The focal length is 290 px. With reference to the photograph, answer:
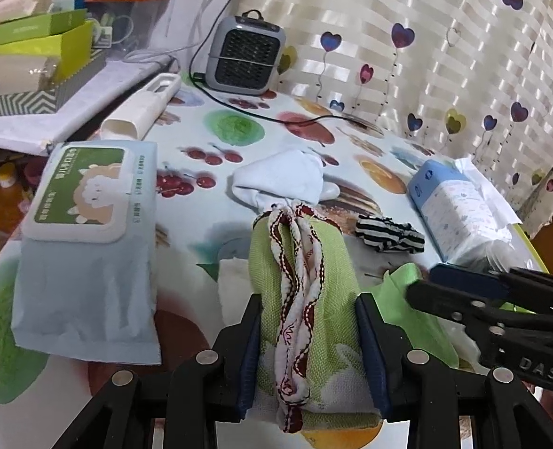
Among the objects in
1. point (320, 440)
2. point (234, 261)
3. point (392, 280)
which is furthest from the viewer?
point (234, 261)

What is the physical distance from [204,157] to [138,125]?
3.22 inches

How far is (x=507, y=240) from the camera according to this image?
268mm

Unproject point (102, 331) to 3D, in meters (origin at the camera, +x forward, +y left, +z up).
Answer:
(0.121, 0.090, -0.053)

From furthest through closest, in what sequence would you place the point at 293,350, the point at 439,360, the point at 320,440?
1. the point at 320,440
2. the point at 293,350
3. the point at 439,360

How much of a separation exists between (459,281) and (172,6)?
777 mm

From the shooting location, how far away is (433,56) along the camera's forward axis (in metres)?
0.537

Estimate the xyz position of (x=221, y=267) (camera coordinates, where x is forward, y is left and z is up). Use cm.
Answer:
(19.5, 3.8, -2.9)

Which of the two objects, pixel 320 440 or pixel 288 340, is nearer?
pixel 288 340

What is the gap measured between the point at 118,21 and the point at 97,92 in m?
0.227

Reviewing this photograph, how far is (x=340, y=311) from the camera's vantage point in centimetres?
10.3

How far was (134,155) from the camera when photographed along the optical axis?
18.6cm

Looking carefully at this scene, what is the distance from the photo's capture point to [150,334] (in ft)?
0.423

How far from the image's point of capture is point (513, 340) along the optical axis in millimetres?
85

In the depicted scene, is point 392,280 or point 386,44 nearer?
point 392,280

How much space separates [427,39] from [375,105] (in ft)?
0.738

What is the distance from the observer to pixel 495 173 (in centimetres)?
76.4

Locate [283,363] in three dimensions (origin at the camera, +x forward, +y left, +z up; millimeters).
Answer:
(86, -1, -45)

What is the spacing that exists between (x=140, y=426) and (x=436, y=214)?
35.5cm

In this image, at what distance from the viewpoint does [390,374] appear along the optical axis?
0.223 feet

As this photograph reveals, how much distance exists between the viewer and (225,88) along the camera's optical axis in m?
0.447

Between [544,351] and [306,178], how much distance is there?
0.221m

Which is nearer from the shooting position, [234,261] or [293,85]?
[234,261]
